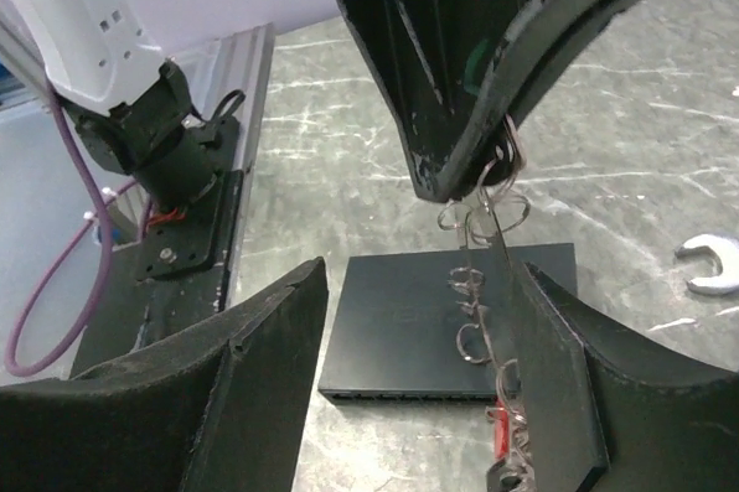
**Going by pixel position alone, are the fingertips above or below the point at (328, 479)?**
Above

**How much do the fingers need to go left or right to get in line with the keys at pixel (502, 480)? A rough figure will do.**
Right by 4cm

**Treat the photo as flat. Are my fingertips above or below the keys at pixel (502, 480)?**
Above

